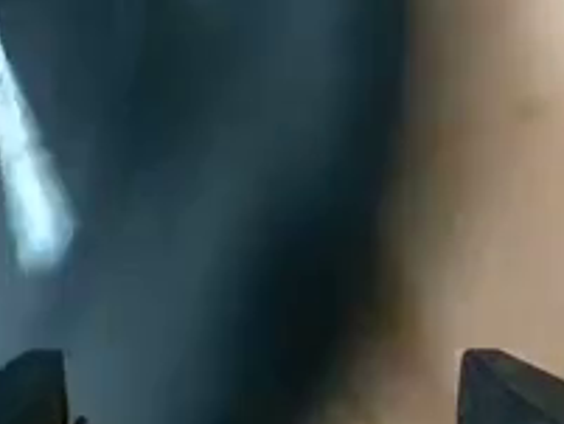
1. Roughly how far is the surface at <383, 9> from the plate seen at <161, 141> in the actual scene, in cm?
Estimated: 4.7 cm.
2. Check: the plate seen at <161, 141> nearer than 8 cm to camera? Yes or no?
No.
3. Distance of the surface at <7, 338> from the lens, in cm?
The depth is 19.3 cm.
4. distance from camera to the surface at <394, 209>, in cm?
Roughly 14.8 cm from the viewpoint.
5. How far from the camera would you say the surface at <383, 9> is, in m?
It's 0.151 m away.
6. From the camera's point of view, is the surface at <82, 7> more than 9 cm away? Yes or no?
Yes.
